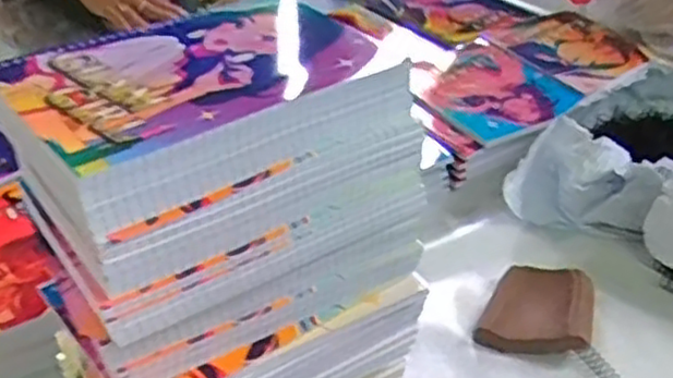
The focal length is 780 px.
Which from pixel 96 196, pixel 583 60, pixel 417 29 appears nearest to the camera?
pixel 96 196

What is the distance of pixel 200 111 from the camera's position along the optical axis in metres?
0.409

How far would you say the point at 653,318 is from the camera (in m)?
0.637

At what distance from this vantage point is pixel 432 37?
105.8cm

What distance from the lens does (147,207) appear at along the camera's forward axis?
39.0cm

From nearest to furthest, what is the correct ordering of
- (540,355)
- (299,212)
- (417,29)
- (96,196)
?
(96,196)
(299,212)
(540,355)
(417,29)

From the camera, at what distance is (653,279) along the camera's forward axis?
683 mm

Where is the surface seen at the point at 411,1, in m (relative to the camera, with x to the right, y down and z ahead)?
(0.110, -0.273, 1.147)

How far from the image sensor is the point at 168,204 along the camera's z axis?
396 mm

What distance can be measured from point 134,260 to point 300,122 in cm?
11.2

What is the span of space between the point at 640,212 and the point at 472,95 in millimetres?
250

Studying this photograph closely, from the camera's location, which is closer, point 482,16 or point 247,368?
point 247,368

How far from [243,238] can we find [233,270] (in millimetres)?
18

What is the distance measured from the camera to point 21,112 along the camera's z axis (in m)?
0.420

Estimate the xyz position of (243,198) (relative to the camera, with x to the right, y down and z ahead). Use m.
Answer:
(-0.048, 0.005, 0.415)

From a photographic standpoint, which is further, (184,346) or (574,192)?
(574,192)

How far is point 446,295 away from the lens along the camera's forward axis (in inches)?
27.59

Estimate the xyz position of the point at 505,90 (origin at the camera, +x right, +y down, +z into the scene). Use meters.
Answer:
(0.190, -0.111, 0.874)

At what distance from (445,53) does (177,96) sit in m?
0.686

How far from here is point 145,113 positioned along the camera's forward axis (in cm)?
41.3

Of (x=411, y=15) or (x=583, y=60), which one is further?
(x=411, y=15)

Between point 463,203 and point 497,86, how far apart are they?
0.150m

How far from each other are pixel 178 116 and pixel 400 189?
0.141 meters
